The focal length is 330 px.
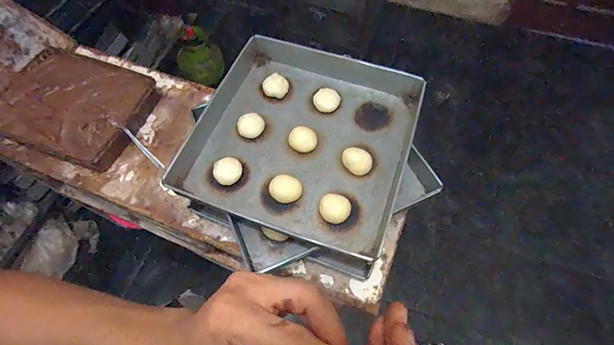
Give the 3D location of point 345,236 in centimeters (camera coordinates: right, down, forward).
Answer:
(7.1, 11.8, 60.4)

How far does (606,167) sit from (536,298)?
0.838 meters

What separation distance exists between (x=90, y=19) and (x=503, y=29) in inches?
87.63

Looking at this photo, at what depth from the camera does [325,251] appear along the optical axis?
68.3 cm

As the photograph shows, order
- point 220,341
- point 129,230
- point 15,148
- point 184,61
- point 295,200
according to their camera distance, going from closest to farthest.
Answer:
point 220,341 < point 295,200 < point 15,148 < point 129,230 < point 184,61

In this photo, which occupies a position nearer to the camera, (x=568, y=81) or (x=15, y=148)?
(x=15, y=148)

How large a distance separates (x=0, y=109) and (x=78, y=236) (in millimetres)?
874

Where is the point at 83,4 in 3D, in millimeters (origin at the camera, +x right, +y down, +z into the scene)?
(-863, -650, 1262)

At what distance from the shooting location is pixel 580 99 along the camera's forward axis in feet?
6.019

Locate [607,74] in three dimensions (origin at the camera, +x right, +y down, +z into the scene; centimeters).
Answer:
(171.5, -55.9, 186.2)

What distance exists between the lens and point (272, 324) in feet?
0.636

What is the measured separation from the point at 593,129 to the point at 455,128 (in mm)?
694

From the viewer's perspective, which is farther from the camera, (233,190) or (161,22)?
(161,22)

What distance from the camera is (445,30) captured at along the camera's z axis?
2.006m

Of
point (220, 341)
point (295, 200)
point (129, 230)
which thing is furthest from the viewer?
point (129, 230)

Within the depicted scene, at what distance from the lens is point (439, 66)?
7.002 ft

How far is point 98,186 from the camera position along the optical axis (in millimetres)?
817

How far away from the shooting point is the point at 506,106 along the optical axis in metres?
1.929

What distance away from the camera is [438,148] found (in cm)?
197.4

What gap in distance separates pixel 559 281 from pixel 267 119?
145.4cm

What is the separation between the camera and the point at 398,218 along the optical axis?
732 millimetres

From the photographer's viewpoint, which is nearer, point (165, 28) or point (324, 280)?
point (324, 280)

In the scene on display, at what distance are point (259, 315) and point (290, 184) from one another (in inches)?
17.19
